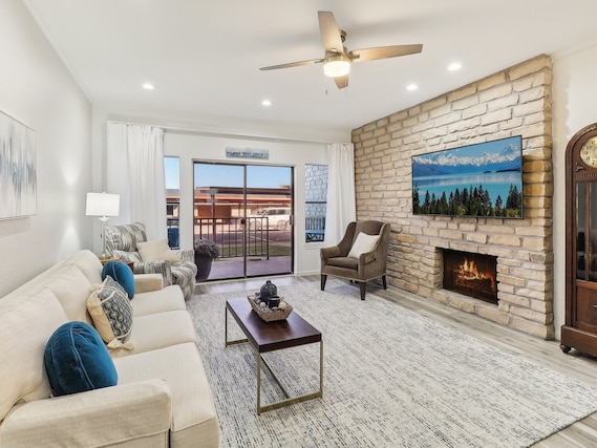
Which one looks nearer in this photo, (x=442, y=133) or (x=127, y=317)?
(x=127, y=317)

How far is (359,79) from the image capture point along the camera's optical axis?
360cm

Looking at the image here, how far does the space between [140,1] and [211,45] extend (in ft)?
2.28

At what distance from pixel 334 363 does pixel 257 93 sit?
3209 mm

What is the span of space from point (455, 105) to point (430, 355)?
2.93 m

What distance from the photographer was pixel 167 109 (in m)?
4.73

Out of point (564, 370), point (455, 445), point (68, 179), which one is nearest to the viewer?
point (455, 445)

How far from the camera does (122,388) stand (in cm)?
125

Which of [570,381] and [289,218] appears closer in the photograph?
[570,381]

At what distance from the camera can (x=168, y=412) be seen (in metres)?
1.22

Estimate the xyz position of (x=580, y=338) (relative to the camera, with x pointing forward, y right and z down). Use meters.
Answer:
(2.64, 2.31, 0.94)

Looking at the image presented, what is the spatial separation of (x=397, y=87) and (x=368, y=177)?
6.36 ft

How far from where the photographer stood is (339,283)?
510 cm

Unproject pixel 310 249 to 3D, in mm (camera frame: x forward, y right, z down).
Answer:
(5951, 215, 461)

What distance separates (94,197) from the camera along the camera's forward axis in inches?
137

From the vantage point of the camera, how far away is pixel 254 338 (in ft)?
6.80

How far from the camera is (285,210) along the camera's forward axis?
235 inches

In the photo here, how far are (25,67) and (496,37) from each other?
3545 mm

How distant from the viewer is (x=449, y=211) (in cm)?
397

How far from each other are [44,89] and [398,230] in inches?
172

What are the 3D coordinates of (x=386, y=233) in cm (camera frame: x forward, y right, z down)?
(469, 128, 14)

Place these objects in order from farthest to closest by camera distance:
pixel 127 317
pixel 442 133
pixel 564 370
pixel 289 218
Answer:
pixel 289 218 → pixel 442 133 → pixel 564 370 → pixel 127 317
